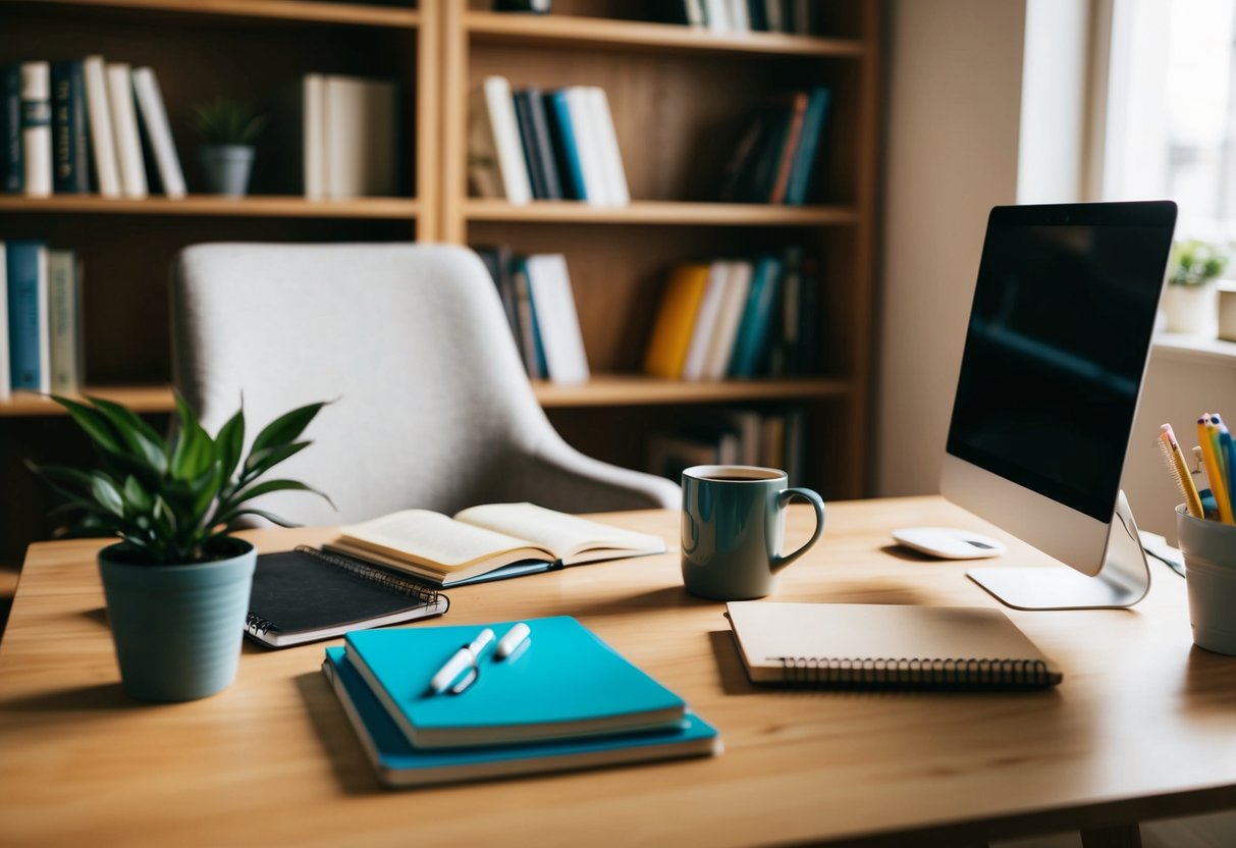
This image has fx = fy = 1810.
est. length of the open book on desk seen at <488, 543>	0.31 m
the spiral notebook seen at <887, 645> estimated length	0.24 m
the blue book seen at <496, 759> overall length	0.24 m
